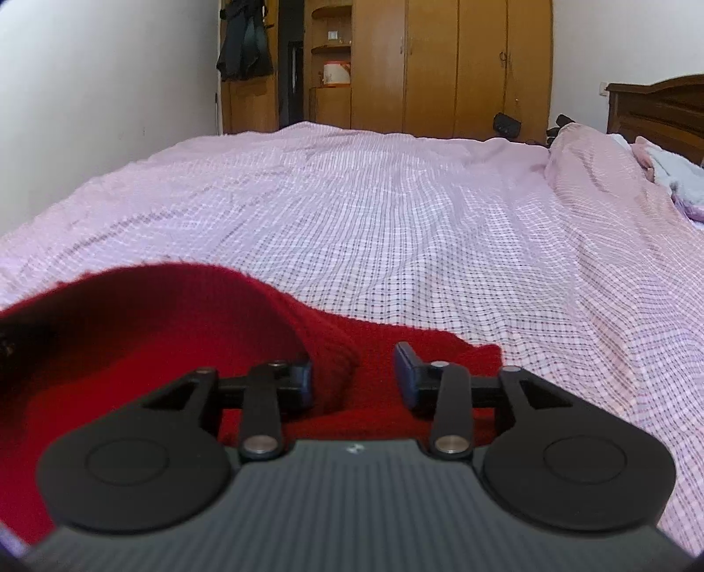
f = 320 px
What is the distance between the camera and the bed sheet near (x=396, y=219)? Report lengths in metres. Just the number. 0.417
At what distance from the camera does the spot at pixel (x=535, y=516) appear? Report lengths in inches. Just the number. 1.4
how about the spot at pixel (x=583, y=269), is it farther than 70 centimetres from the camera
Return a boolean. False
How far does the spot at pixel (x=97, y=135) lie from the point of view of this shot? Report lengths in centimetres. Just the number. 144.5
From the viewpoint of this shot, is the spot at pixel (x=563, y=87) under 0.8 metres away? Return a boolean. False
